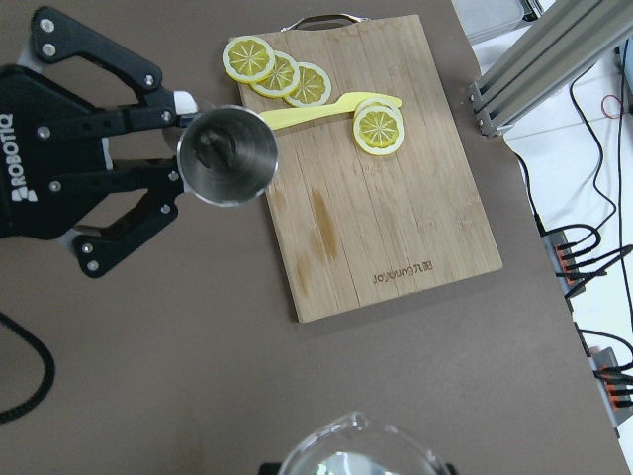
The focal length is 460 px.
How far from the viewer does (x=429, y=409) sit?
483 millimetres

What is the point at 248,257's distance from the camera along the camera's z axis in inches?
19.02

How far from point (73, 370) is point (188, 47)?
0.362 metres

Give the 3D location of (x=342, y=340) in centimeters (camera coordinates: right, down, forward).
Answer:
(2.6, 11.0, 48.2)

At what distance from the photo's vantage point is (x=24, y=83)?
0.202 m

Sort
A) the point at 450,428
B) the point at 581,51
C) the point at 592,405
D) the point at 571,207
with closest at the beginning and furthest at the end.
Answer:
the point at 581,51
the point at 450,428
the point at 592,405
the point at 571,207

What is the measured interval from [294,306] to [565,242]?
40.6cm

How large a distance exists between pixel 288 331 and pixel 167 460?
16.4cm

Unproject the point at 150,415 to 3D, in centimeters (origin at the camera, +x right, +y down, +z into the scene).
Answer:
(-15.9, 17.0, 43.5)

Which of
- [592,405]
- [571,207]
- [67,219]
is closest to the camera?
[67,219]

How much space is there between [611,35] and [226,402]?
472 mm

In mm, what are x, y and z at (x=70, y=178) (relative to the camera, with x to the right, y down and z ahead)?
(-118, -27, 218)

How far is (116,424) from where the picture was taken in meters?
0.428

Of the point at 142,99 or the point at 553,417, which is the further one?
the point at 553,417

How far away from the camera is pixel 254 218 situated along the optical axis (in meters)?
0.493

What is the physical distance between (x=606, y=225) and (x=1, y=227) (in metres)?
0.754

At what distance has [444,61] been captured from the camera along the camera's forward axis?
0.569 meters

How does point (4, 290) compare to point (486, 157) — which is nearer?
point (4, 290)

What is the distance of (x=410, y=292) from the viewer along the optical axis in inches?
19.24

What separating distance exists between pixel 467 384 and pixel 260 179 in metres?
0.380

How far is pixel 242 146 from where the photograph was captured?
235 millimetres

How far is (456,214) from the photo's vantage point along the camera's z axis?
51.7 centimetres

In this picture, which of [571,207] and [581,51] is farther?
[571,207]
